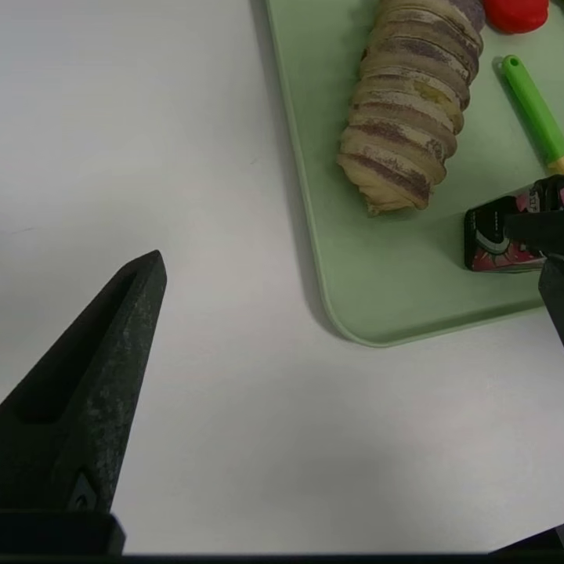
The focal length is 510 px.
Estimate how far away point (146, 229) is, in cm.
26.9
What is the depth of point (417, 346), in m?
0.31
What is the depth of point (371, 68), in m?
0.28
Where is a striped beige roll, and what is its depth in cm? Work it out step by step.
Location: (410, 117)
Edge pixels: (354, 87), (463, 116)
Size in pixels = sqrt((463 - 354)^2 + (116 - 87)^2) = 113 px
Actual size: about 6.4 cm
Distance = focal length * actual size / size in pixels = 510 * 6.4 / 113 = 28.9 cm
